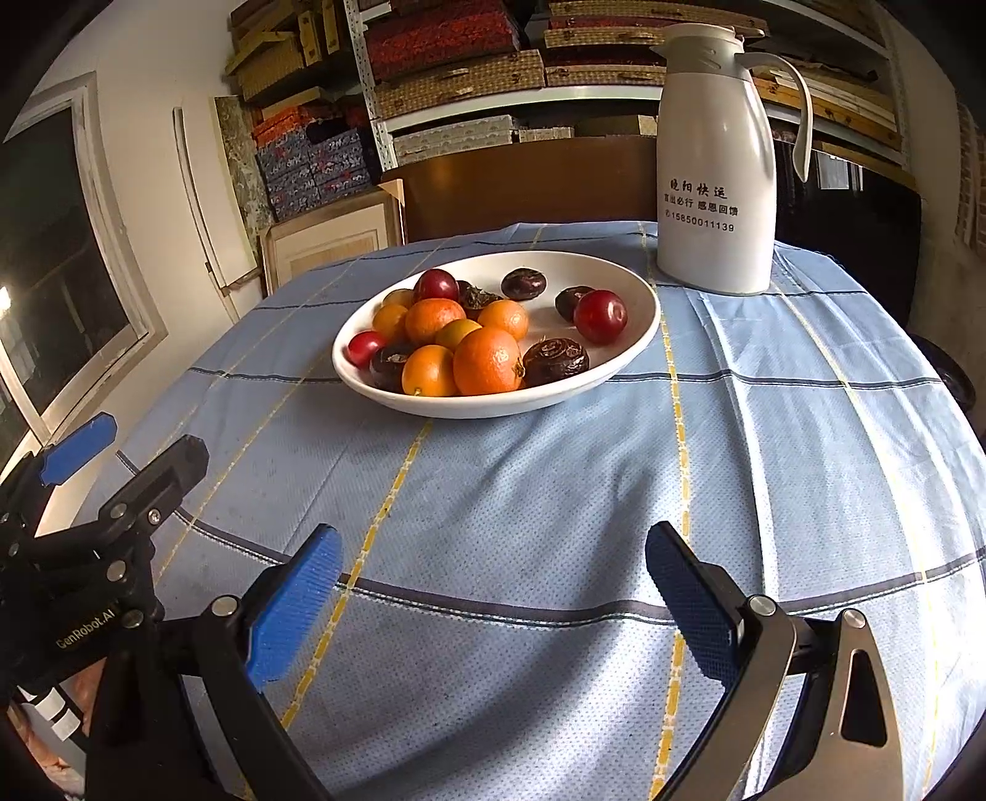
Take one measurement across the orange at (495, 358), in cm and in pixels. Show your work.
Real span ≈ 3.8 cm
Edge pixels: (453, 364), (520, 356)
Span in pixels = √((520 − 453)² + (364 − 356)²) = 67 px
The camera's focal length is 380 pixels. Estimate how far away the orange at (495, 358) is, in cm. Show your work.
Distance = focal length × real span ÷ span in pixels = 380 × 3.8 ÷ 67 = 21.6 cm
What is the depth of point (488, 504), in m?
0.190
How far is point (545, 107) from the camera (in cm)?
88.9
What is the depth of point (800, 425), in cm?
18.5
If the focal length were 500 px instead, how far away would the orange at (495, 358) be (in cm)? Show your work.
Distance = focal length × real span ÷ span in pixels = 500 × 3.8 ÷ 67 = 28.4 cm
